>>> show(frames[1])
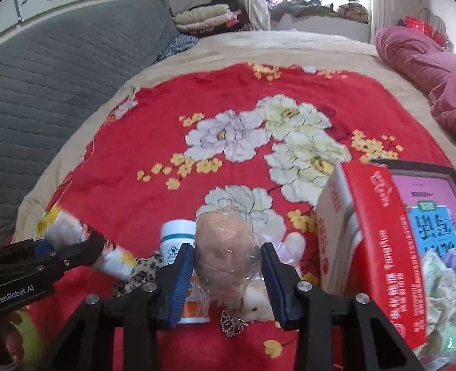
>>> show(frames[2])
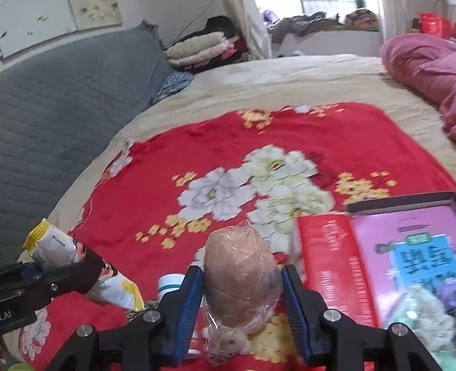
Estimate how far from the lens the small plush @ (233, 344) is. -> approximately 8.3 inches
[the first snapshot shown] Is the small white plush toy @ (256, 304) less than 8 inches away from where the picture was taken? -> yes
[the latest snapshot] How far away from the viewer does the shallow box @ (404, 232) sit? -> approximately 10.6 inches
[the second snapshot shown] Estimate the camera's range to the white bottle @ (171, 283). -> approximately 10.8 inches
